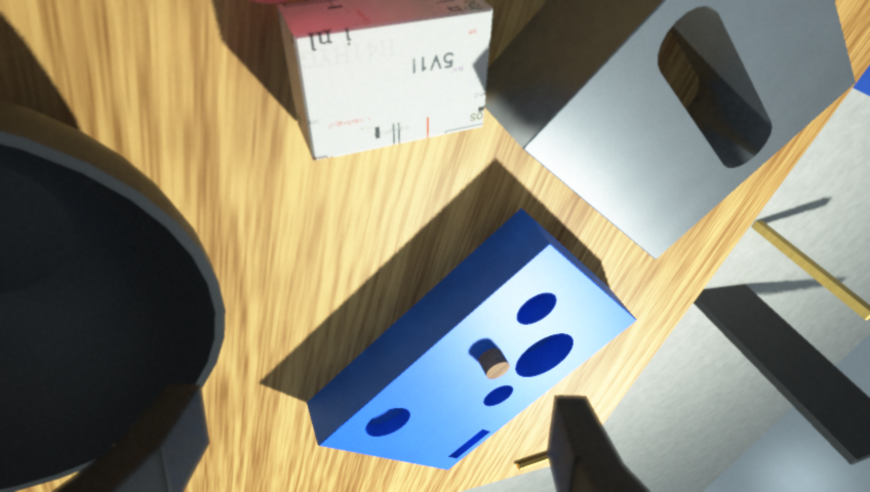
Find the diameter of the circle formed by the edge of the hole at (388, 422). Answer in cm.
Roughly 2.6 centimeters
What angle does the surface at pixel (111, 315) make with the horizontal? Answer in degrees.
Roughly 47 degrees
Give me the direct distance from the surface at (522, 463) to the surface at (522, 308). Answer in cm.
Roughly 24.9 centimeters
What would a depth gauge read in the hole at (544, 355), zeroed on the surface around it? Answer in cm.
Roughly 1.7 centimeters
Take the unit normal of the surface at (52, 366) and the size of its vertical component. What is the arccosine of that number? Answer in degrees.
Roughly 49 degrees
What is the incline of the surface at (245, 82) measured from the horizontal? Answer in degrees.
Roughly 0 degrees
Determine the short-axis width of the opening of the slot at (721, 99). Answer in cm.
Roughly 2.5 centimeters
